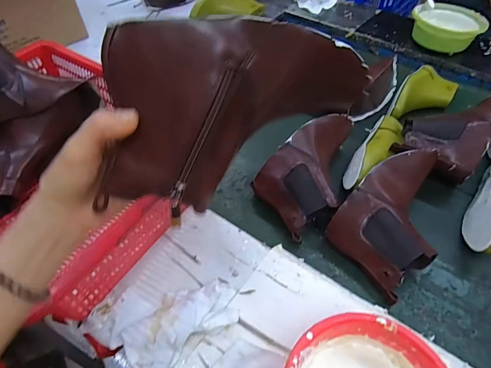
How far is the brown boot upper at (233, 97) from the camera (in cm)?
28.8
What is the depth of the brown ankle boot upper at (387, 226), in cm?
57.1
